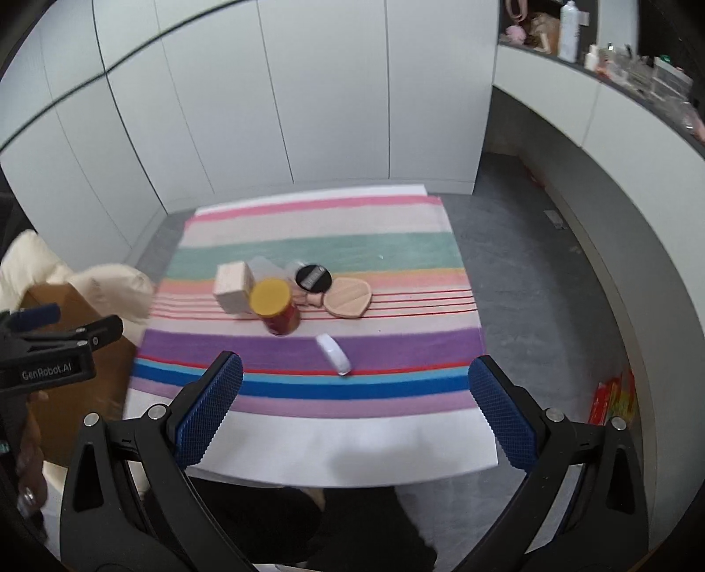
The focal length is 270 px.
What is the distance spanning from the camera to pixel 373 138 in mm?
1068

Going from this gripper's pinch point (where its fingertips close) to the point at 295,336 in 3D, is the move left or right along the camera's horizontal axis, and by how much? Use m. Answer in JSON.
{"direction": "left", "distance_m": 0.082}

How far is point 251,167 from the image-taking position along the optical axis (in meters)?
1.179

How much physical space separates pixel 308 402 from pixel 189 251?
0.391 meters

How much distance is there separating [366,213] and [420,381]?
1.066 feet

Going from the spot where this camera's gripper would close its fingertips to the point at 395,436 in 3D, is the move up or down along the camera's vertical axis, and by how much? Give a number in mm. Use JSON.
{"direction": "down", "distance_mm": 147}

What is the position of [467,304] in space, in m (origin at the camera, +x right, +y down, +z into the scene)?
(0.166, 0.039, 0.373)

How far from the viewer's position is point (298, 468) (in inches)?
10.00

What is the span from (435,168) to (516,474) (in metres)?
1.275

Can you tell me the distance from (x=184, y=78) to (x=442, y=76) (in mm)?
1089

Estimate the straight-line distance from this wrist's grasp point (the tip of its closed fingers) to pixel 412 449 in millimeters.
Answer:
218

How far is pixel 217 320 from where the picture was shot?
1.250 ft

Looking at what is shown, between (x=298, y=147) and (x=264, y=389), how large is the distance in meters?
1.082

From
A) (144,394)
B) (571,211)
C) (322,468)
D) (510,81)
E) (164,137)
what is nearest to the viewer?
(322,468)

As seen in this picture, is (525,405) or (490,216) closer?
(525,405)

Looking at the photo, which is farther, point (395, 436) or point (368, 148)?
point (368, 148)

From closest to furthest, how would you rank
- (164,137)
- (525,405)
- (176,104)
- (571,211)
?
(525,405) → (176,104) → (164,137) → (571,211)

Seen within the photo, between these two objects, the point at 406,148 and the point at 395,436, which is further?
the point at 406,148

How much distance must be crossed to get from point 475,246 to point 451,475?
3.192 ft

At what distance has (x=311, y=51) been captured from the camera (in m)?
0.747

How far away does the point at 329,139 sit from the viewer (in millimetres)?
1075

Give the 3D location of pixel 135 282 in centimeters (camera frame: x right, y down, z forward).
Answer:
(-41.3, 0.8, 38.5)

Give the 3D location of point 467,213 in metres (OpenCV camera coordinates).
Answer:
(0.532, -0.307, 1.180)

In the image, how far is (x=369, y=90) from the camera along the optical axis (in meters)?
0.886

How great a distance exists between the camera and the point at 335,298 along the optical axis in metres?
0.375

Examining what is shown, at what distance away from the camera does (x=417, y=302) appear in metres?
0.383

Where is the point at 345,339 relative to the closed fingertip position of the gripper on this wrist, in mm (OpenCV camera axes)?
(-13, 45, 225)
